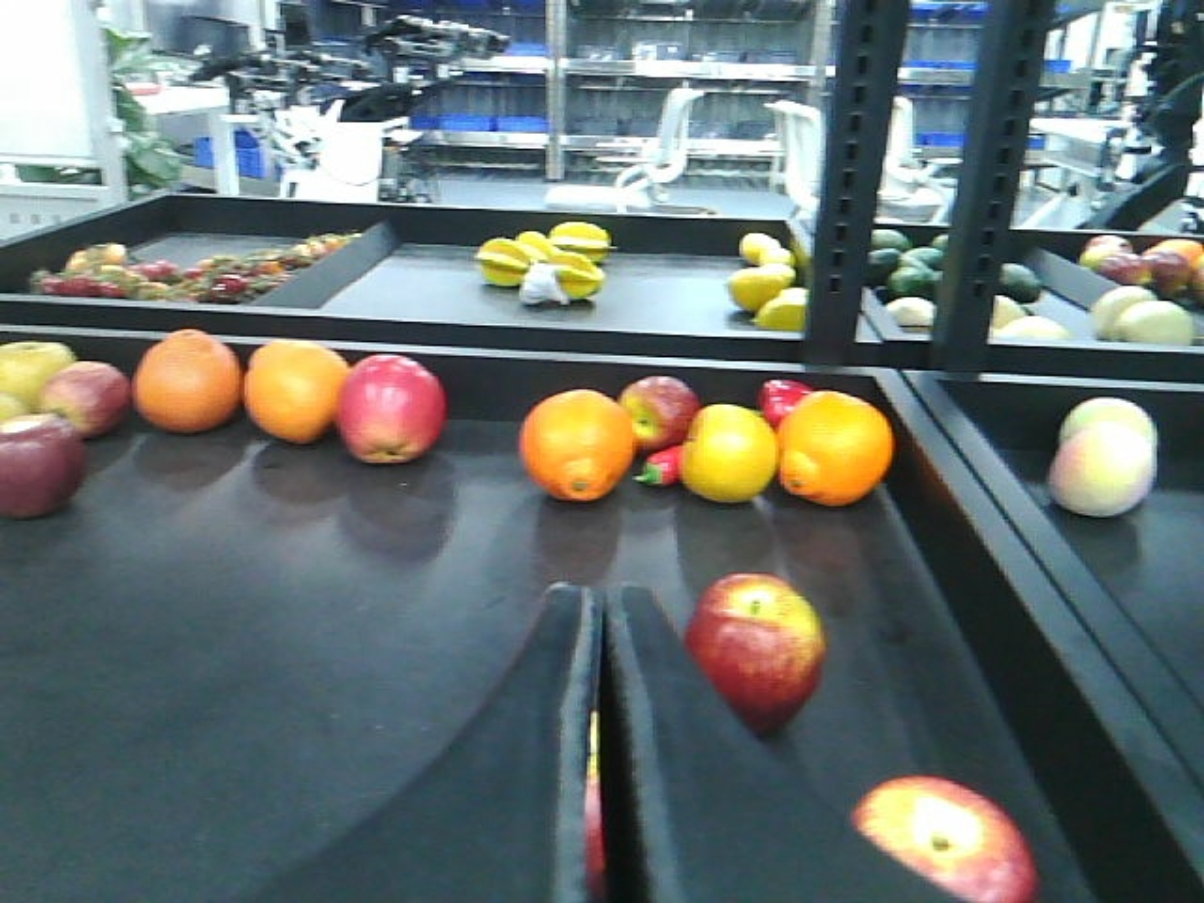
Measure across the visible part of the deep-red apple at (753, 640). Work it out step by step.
Physical size ≈ 7.7 cm
Endpoints: (704, 591), (810, 696)
Size in the image = √((810 − 704)² + (696 − 591)²) = 149 px
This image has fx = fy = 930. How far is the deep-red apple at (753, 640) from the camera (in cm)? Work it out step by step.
Distance = focal length × physical size ÷ size in the image = 930 × 7.7 ÷ 149 = 48.1 cm
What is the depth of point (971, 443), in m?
0.76
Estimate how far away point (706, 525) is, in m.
0.75
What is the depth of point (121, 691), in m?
0.54
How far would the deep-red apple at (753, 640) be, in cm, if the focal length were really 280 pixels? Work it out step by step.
Distance = focal length × physical size ÷ size in the image = 280 × 7.7 ÷ 149 = 14.5 cm
